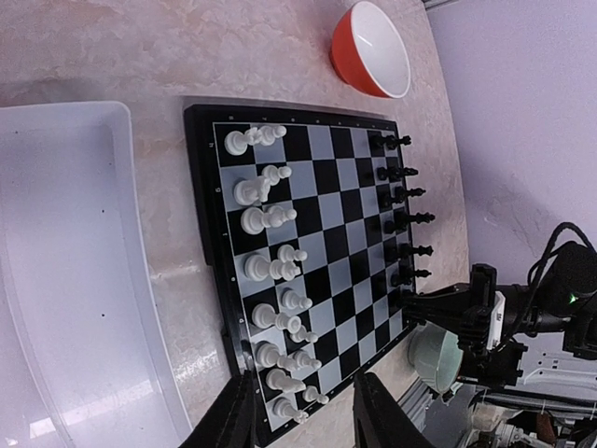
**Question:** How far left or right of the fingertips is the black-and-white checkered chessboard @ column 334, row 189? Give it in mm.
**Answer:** right 33

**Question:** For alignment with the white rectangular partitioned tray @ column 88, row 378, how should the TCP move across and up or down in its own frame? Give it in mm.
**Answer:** left 135 / down 72

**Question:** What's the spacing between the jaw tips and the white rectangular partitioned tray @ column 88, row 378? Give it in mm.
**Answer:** 159

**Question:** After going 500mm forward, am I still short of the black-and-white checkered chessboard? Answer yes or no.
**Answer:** no

